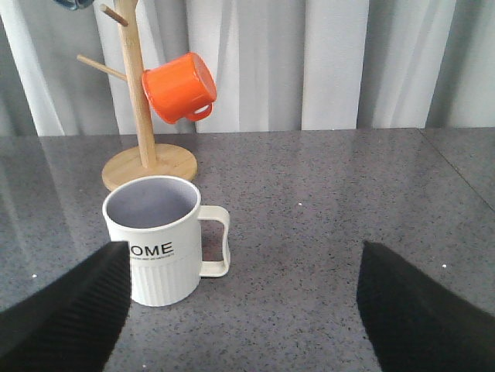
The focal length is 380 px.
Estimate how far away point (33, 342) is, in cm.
6.9
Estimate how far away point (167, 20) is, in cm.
58.2
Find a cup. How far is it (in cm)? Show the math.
Position in the image: (153, 212)
Endpoints: (152, 176), (192, 290)
Apparent size = sqrt((192 - 152)^2 + (290 - 176)^2) = 121 px
Real size: about 11.6 cm
Depth = focal length * real size / apparent size = 380 * 11.6 / 121 = 36.4 cm
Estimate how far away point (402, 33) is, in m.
0.58
